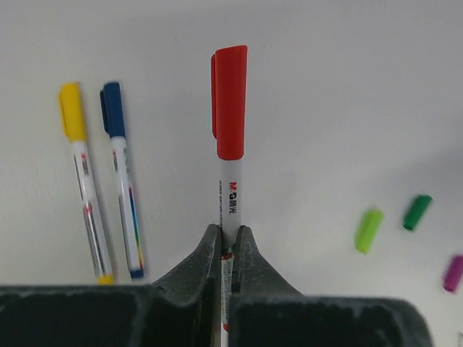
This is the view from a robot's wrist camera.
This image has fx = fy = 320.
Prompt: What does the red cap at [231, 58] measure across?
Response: approx. 0.4in

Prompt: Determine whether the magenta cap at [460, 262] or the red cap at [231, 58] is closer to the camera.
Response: the red cap

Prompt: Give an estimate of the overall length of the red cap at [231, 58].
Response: approx. 1.6in

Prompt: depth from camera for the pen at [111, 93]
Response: approx. 8.9in

